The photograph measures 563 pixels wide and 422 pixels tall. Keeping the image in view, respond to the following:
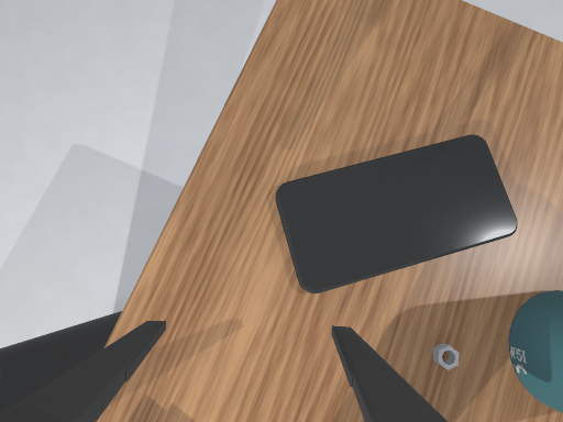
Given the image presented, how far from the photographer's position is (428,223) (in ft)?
0.711

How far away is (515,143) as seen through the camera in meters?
0.239

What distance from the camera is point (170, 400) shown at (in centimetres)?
19.7

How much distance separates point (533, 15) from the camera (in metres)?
0.991

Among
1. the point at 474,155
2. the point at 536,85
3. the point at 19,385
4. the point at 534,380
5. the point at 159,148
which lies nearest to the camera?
the point at 534,380

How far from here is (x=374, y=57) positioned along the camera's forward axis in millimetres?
244

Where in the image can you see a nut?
[451, 359]

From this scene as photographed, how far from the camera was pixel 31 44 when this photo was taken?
2.883ft

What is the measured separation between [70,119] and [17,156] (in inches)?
6.22

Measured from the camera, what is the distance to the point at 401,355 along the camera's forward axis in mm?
209

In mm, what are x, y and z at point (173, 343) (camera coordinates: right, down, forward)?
(-67, 81, 203)

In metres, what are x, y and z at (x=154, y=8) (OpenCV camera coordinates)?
(-0.354, -0.565, 0.919)

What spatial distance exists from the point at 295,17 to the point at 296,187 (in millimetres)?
133

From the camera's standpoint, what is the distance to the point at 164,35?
35.69 inches

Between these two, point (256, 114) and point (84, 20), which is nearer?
point (256, 114)

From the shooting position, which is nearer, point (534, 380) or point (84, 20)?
point (534, 380)

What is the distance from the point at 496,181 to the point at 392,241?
85 mm

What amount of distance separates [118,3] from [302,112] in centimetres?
96.8

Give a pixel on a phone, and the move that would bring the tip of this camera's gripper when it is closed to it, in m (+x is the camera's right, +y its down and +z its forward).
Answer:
[394, 212], offset (0.089, -0.053, 0.064)
